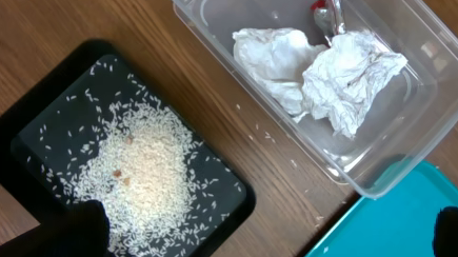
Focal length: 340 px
<question>For the teal tray at [373, 252], the stationary target, which direction must the black tray at [51, 119] be moved horizontally in the image?</question>
<answer>Right</answer>
<question>Relative to where the teal tray at [373, 252] is in the frame, is the black tray at [51, 119] up or down?</question>
<answer>Up</answer>
